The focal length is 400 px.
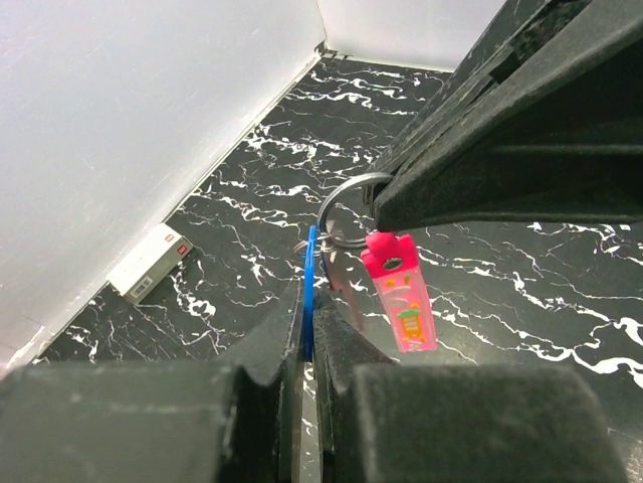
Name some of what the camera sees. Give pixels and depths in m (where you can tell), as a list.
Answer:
- small white box (149,264): 0.545 m
- red strap tag (402,302): 0.142 m
- keyring (347,184)
- blue key (309,277)

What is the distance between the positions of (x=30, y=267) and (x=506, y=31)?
24.61 inches

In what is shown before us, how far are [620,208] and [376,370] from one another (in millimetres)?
118

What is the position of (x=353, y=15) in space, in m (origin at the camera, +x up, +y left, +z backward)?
(0.435, -0.074, -0.745)

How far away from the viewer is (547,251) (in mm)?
426

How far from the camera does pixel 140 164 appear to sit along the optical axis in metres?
0.609

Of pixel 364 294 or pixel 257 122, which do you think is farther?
pixel 257 122

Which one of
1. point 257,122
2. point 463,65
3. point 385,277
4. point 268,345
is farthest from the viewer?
point 257,122

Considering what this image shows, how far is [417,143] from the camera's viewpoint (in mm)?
109

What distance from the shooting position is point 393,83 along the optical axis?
67.7cm

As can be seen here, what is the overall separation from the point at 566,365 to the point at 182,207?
55.9cm

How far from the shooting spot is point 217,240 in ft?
1.897

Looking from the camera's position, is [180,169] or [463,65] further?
[180,169]

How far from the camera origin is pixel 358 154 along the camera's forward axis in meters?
0.599

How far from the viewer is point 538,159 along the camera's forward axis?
10.8 centimetres

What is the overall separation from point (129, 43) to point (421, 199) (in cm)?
58.2

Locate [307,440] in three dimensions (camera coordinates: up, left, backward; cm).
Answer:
(-19.2, 0.6, -38.4)

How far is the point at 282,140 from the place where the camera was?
674mm
